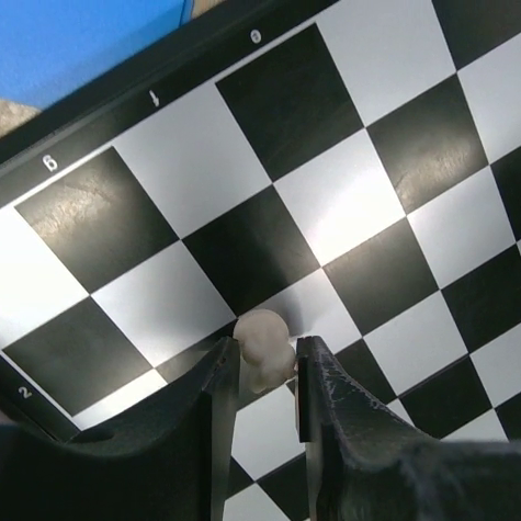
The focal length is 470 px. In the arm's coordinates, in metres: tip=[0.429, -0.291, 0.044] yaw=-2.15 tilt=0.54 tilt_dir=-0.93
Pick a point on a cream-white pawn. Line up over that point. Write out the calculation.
Cream-white pawn: pixel (261, 329)
Spot straight below the gripper: (274, 347)
Gap right in the image ≈ -0.004 m
Gap up in the image ≈ 0.006 m
Image right, in the arm's axes = (cos(yaw), sin(yaw)) = (cos(-2.15), sin(-2.15)) = (-0.547, -0.837)
Image up, in the arm's axes = (-sin(yaw), cos(yaw)) = (0.837, -0.547)
Move = gap right * image right + gap up * image up = -0.004 * (-0.547, -0.837) + 0.006 * (0.837, -0.547) = (0.007, 0.000) m
New position = tip + move = (0.429, -0.291) + (0.007, 0.000) = (0.436, -0.291) m
Length of the move = sqrt(0.007^2 + 0.000^2) = 0.007 m
Lined up before moving (within 0.02 m)? 0.007 < 0.02, so yes
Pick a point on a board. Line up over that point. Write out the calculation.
Board: pixel (364, 169)
Spot straight below the gripper: (274, 347)
Gap right in the image ≈ 0.029 m
Gap up in the image ≈ 0.055 m
Image right, in the arm's axes = (cos(yaw), sin(yaw)) = (cos(-2.15), sin(-2.15)) = (-0.547, -0.837)
Image up, in the arm's axes = (-sin(yaw), cos(yaw)) = (0.837, -0.547)
Move = gap right * image right + gap up * image up = 0.029 * (-0.547, -0.837) + 0.055 * (0.837, -0.547) = (0.030, -0.054) m
New position = tip + move = (0.429, -0.291) + (0.030, -0.054) = (0.459, -0.345) m
Length of the move = sqrt(0.030^2 + (-0.054)^2) = 0.062 m
Lined up before moving (within 0.02 m)? 0.062 >= 0.02, so no
